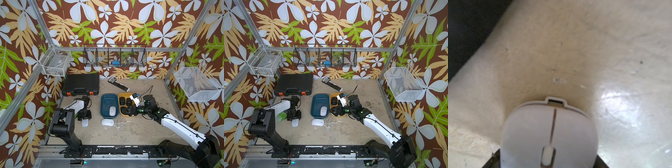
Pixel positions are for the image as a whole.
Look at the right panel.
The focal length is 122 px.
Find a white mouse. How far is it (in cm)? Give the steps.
Pixel: (550, 130)
Endpoints: (500, 147), (596, 147)
Span in the image = 596 − 500 = 96 px
Real span ≈ 5.6 cm
Distance = focal length × real span ÷ span in the image = 122 × 5.6 ÷ 96 = 7.1 cm
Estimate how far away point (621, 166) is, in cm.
10.1
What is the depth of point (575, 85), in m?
0.068
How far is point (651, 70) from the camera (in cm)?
6.1
